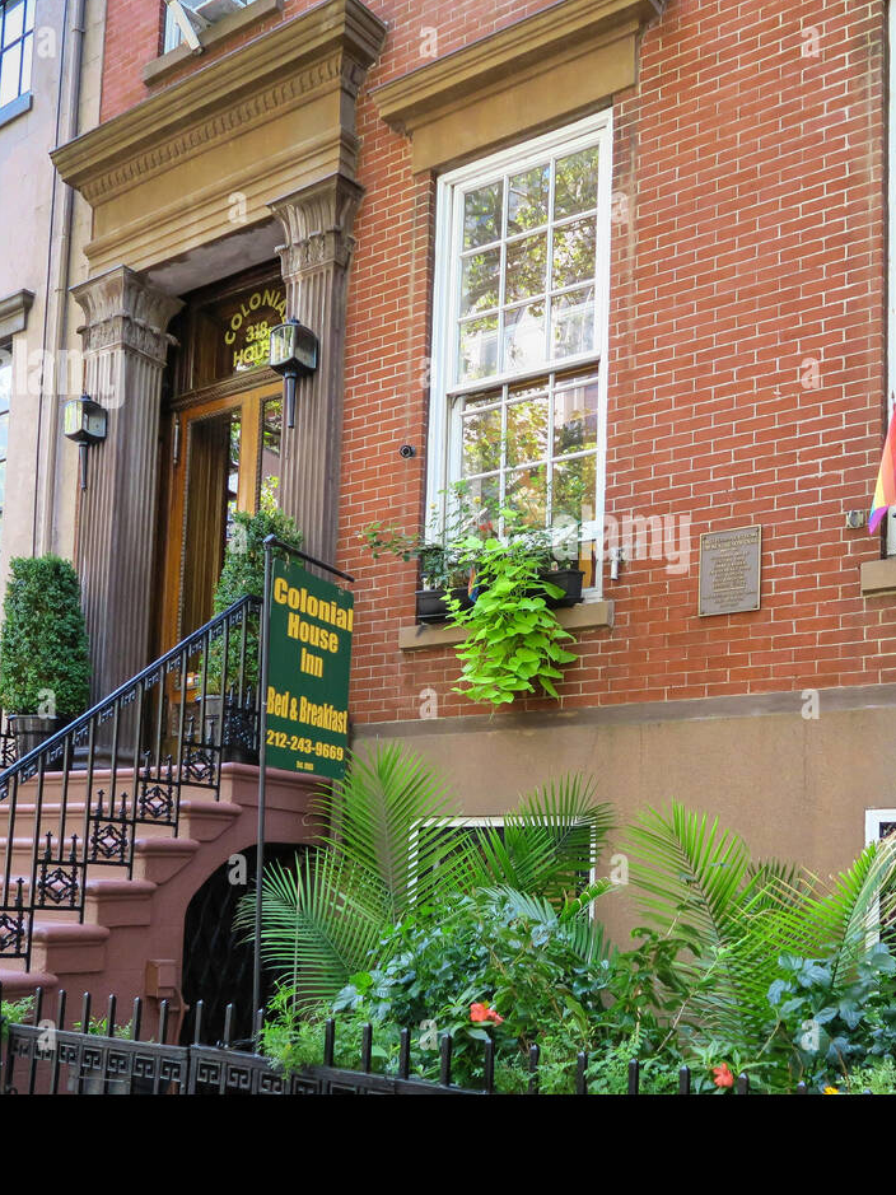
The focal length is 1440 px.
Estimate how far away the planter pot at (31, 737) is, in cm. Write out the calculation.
Edge pixels: (8, 720), (61, 720)
Real size ≈ 34.6 cm
Apparent size = 61 - 8 = 53 px
Distance from the camera = focal length · real size / apparent size = 1440 · 34.6 / 53 = 940.1 cm
